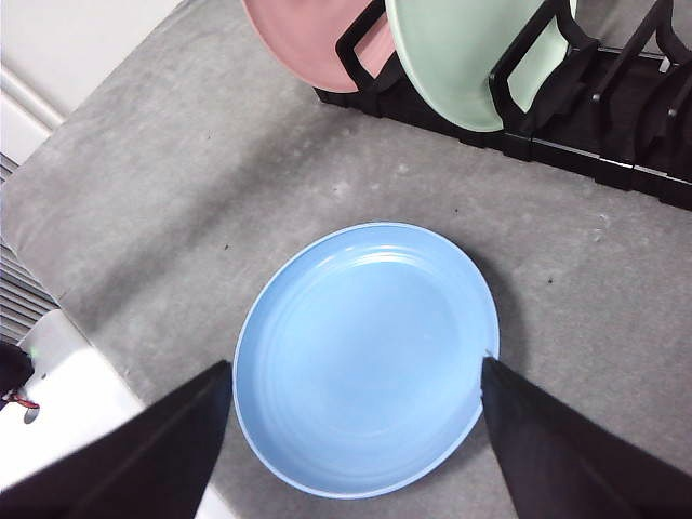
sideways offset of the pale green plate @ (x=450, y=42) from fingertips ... right 2.8 in
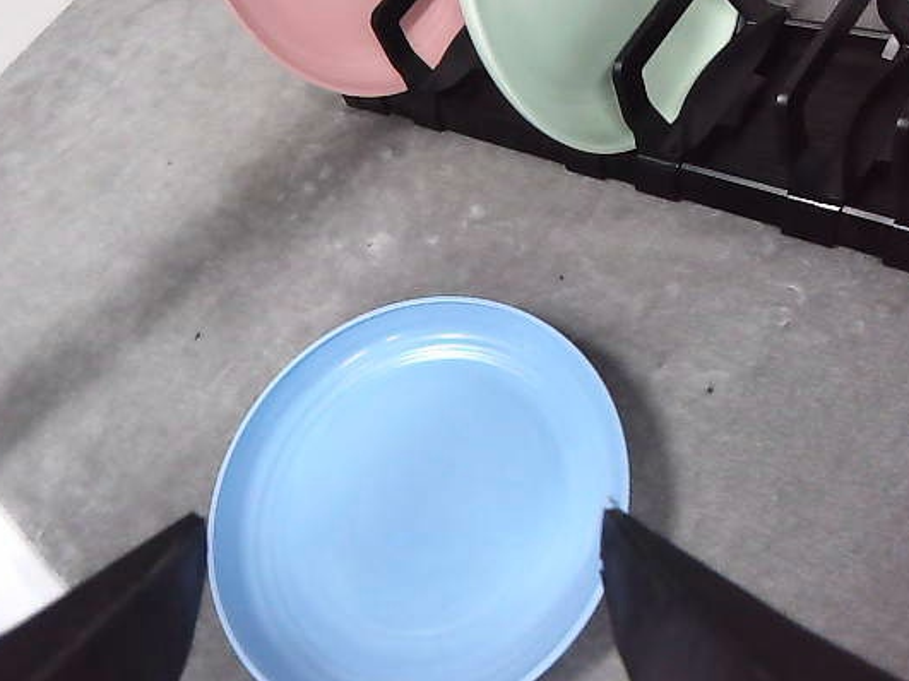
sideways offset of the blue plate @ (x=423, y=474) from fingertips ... right 0.4 in
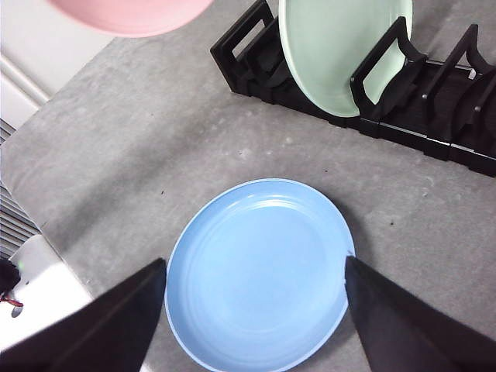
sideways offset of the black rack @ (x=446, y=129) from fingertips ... right 7.4 in
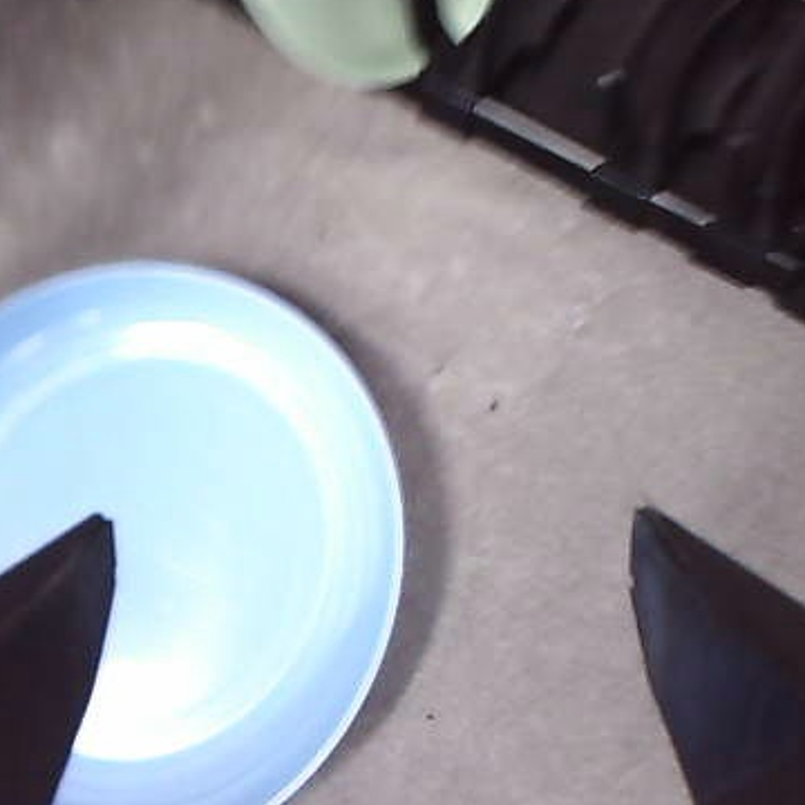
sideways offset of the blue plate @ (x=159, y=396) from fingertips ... left 3.1 in
